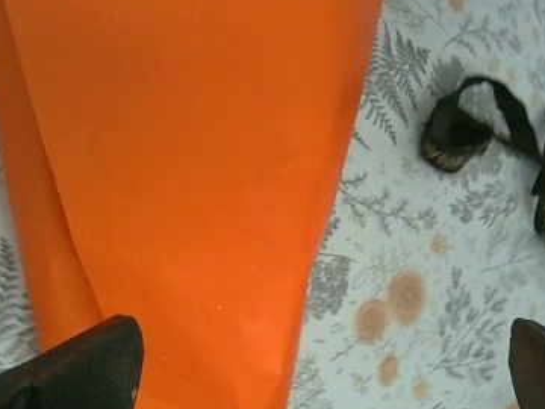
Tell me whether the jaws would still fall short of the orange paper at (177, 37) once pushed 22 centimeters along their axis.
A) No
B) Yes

A

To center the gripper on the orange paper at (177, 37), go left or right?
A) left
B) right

A

